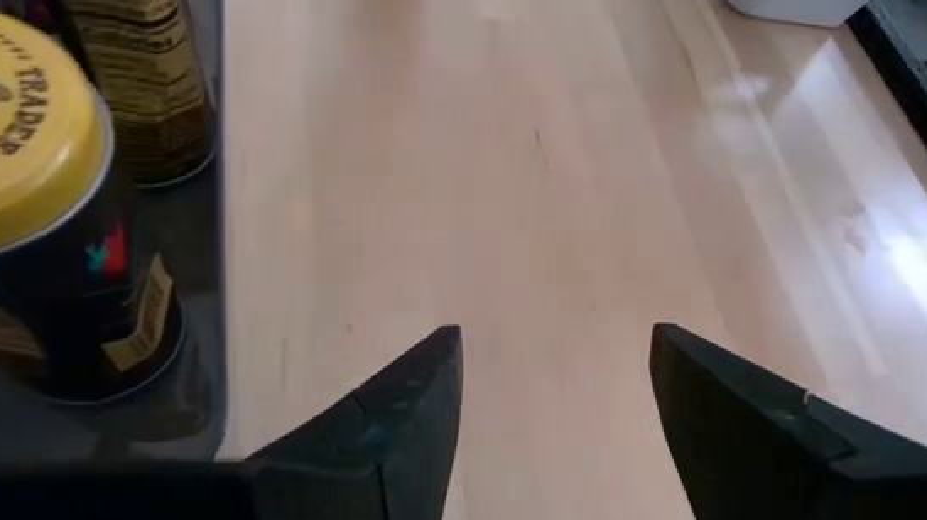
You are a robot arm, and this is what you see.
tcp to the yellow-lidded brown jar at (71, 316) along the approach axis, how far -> Roughly 1.2 cm.
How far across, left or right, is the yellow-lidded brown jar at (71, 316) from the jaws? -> Should be 10.5 cm to the left.
